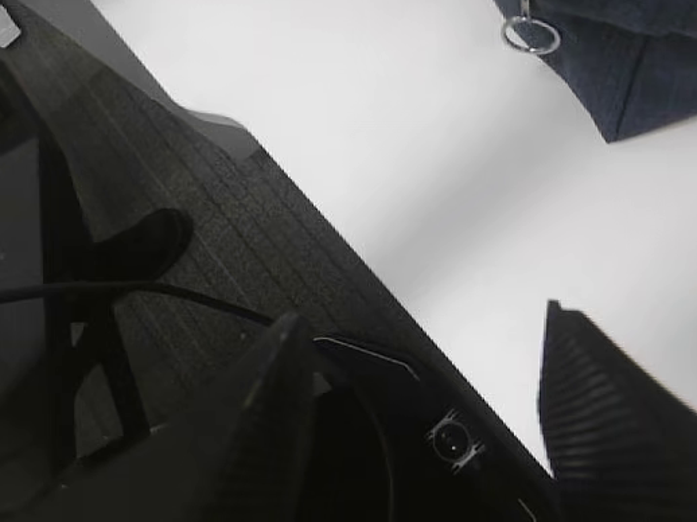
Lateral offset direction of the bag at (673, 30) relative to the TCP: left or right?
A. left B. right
B
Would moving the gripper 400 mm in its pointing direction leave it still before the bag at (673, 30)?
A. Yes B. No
B
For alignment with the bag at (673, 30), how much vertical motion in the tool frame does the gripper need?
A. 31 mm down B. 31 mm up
B
